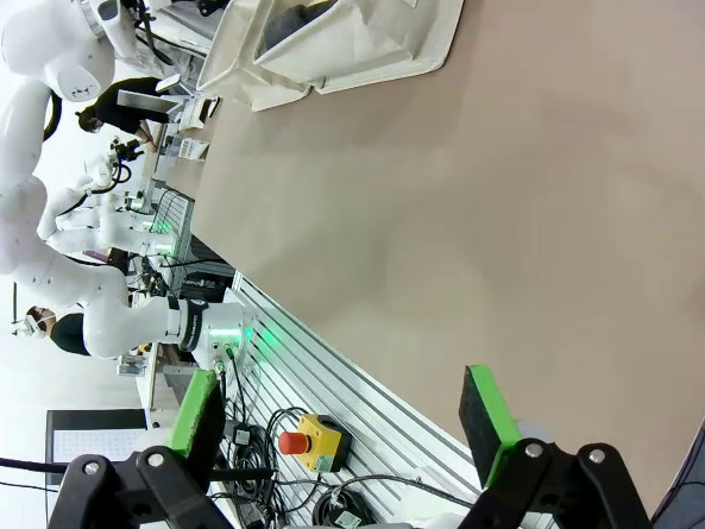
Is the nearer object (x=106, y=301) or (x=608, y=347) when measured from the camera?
(x=608, y=347)

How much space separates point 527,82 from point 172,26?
2.011 meters

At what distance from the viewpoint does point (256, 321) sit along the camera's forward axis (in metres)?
1.021

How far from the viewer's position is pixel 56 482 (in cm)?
91.4

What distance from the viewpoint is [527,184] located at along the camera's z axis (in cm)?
31.3

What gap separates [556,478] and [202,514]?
0.084m

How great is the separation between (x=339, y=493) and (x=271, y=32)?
27.29 inches

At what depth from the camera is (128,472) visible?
3.50 inches

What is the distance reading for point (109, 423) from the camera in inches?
45.08

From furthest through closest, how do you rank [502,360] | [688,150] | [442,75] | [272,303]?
[272,303]
[442,75]
[502,360]
[688,150]

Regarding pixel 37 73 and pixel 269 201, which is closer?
pixel 37 73

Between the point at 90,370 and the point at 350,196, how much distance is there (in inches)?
148.35

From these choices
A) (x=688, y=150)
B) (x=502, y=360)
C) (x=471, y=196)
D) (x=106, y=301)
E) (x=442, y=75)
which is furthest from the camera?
(x=106, y=301)

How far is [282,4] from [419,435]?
0.649m

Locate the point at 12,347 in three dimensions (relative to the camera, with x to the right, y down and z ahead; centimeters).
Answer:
(-305.7, 74.0, 296.6)

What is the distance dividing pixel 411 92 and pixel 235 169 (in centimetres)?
53.6

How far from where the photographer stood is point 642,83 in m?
0.237

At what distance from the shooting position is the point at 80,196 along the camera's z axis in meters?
1.926

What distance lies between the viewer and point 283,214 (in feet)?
2.127

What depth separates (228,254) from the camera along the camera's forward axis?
2.677 feet

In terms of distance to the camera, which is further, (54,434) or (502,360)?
(54,434)

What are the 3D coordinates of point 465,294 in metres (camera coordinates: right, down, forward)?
(0.093, 0.024, 0.346)

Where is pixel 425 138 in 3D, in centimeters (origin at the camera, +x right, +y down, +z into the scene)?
(7.3, -12.7, 41.8)
